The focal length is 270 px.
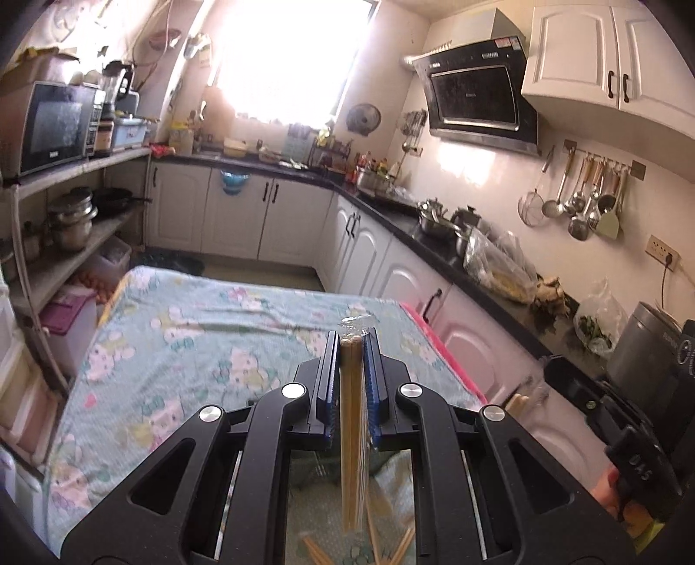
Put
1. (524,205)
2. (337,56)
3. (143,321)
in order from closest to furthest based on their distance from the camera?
(143,321) → (524,205) → (337,56)

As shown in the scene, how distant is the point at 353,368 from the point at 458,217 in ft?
4.243

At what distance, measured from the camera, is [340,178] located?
192.4cm

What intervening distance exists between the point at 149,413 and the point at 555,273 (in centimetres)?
133.3

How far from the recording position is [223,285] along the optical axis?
0.610 metres

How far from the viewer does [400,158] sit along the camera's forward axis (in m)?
2.027

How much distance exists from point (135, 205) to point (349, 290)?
53.93 inches

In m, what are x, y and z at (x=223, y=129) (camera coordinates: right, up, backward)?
(-0.963, 1.149, -1.689)

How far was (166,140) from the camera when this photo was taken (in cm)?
151.3

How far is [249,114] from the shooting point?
70.13 inches

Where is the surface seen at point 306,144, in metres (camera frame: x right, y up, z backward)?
(-0.338, 1.093, -1.999)

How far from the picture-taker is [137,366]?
32.0 cm

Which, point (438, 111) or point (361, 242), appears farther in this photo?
point (438, 111)

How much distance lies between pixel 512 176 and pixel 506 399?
108.1 centimetres

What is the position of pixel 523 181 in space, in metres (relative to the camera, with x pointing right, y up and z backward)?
(0.851, 0.462, -1.032)

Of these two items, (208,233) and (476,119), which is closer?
(476,119)

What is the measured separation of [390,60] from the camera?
1809mm

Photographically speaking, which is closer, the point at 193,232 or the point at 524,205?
the point at 524,205

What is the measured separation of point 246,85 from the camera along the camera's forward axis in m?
1.663

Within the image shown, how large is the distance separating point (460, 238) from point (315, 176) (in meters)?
1.202

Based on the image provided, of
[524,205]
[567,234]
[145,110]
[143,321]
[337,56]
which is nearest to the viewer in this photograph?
[143,321]

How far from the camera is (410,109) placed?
1.957 metres

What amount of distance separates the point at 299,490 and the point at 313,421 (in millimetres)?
303
